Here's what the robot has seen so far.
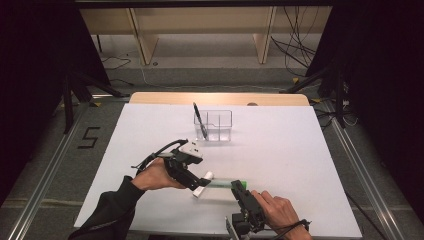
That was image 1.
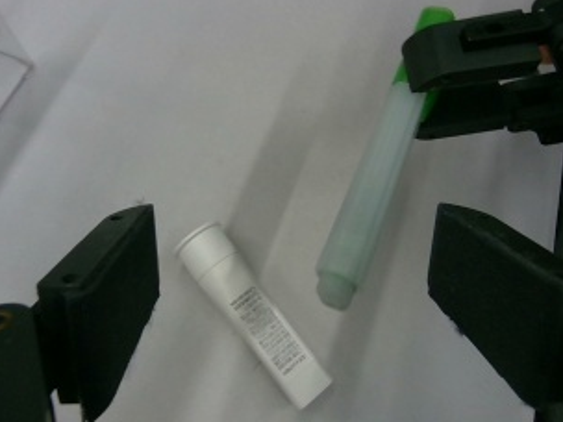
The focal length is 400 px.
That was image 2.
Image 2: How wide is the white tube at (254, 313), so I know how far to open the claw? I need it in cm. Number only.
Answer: 1.9
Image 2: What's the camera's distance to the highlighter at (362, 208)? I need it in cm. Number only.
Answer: 12.6
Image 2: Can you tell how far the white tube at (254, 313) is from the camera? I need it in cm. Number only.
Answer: 17.5
